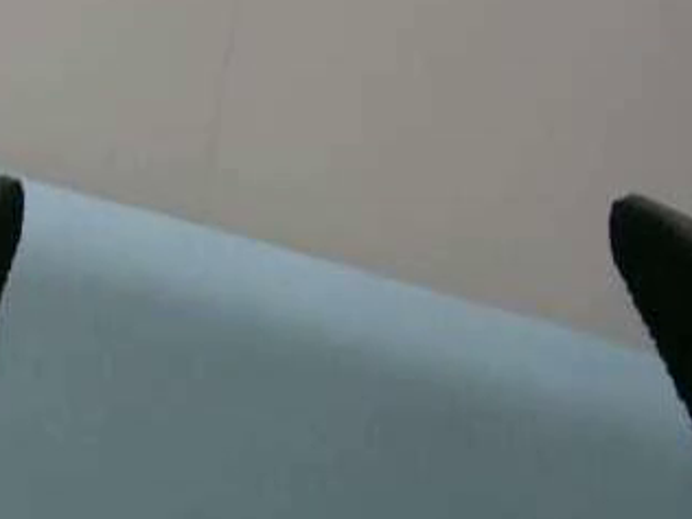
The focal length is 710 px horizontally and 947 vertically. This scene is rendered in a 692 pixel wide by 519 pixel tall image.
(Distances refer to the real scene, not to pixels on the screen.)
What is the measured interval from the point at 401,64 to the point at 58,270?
0.35m

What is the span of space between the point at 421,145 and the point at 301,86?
4.97 inches

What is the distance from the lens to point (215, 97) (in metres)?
0.65

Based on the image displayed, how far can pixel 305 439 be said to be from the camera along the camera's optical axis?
0.60m

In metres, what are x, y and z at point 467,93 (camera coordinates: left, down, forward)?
(-0.115, -0.121, 0.701)

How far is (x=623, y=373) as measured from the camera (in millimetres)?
668

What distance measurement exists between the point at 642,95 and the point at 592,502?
0.982 feet

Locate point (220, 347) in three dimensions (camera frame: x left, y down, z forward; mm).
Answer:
(105, 54, 581)

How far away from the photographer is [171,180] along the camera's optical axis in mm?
662

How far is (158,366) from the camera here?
574mm

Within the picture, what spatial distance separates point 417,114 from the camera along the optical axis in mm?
697

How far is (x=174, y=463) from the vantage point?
586 millimetres

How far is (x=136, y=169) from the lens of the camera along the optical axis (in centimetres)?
65.1

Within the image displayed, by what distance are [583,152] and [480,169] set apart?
0.10m

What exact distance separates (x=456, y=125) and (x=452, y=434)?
0.734 ft

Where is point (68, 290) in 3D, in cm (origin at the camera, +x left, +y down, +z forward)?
(22.3, 1.9, 54.9)

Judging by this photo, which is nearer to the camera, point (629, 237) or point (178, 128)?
point (629, 237)

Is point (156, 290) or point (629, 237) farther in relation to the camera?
point (156, 290)

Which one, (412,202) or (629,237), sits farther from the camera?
(412,202)

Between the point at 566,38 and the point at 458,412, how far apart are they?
0.29 metres

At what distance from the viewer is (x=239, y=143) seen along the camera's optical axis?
0.67 meters
